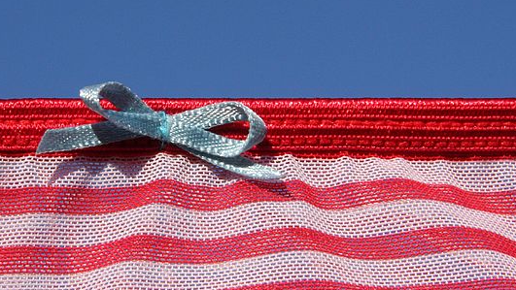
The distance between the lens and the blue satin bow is 19 cm.
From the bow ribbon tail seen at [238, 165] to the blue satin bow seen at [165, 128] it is 1 cm.
